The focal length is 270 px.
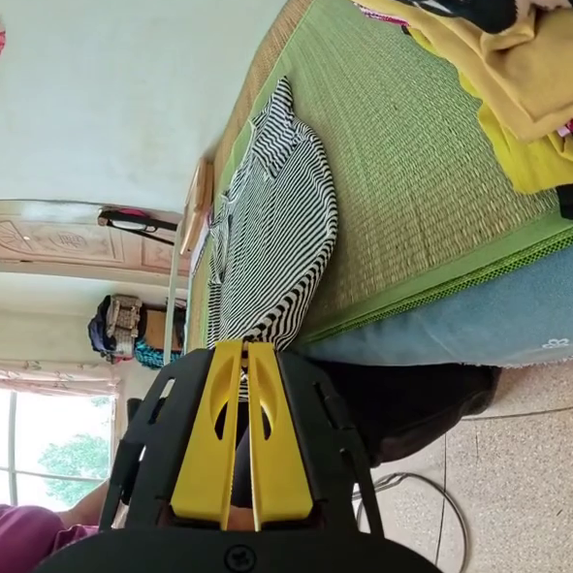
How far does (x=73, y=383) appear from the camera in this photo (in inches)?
98.26

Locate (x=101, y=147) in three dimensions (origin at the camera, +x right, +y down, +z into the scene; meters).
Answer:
(-0.867, -0.749, 1.085)

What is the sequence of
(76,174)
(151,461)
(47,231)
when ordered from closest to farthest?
(151,461) < (76,174) < (47,231)

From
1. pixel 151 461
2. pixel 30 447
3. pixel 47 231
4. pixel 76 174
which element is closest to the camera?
pixel 151 461

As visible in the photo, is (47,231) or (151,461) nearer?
(151,461)

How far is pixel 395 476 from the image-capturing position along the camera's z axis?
0.70 metres

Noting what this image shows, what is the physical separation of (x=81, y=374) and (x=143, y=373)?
81.2cm

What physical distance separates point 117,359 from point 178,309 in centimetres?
100.4

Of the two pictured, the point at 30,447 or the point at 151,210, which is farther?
the point at 30,447

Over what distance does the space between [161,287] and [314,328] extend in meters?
2.52

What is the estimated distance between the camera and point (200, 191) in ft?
3.70

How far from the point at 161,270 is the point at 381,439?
2.50 metres

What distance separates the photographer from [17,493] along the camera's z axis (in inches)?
66.05

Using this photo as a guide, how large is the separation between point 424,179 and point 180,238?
141.0cm

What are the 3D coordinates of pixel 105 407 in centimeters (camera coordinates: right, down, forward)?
(-232.3, 147.8, 271.1)

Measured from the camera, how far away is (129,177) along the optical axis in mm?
1310

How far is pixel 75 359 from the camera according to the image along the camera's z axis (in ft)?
8.68

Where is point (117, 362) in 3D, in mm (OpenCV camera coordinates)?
(-2023, 843, 2746)

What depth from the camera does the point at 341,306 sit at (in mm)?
276

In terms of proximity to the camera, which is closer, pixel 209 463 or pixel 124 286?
pixel 209 463

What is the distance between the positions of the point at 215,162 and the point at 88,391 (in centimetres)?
303.9

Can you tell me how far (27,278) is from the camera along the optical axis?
1948 millimetres

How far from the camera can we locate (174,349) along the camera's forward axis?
2.75 meters
